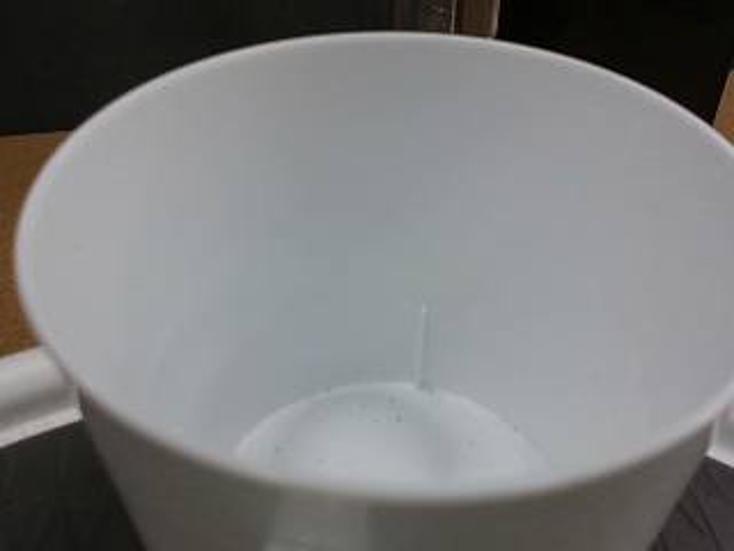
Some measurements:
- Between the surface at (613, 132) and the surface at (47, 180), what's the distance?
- 6.6 centimeters
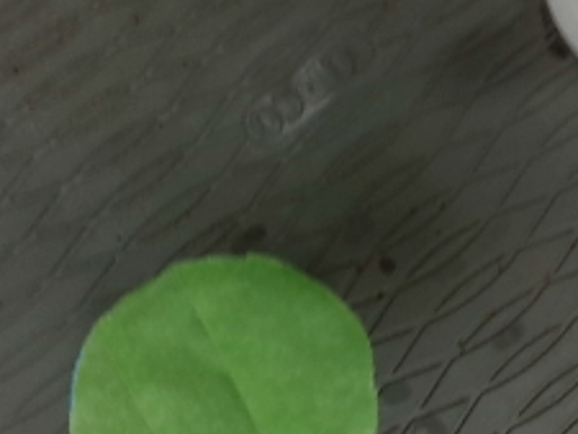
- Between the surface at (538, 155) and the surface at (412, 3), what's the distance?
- 4.6 centimeters
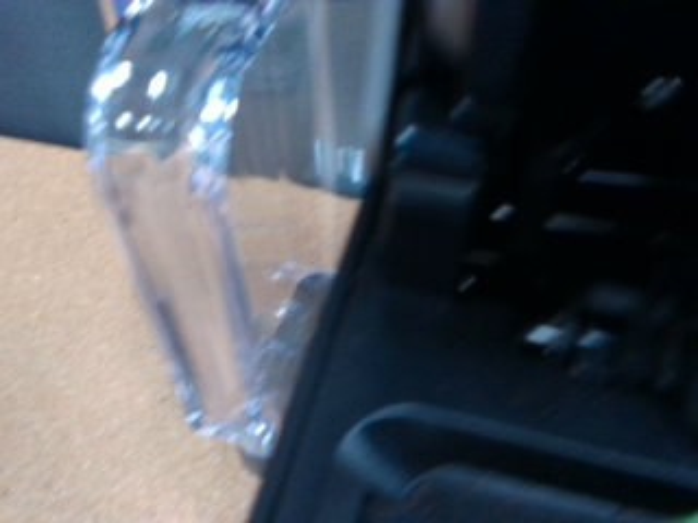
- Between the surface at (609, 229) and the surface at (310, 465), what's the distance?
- 5.9 centimeters
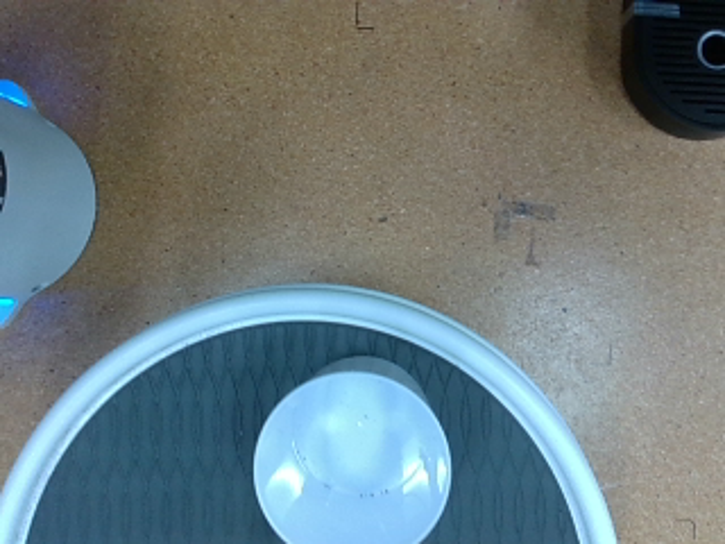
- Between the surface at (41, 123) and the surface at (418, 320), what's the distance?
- 33.9 centimeters
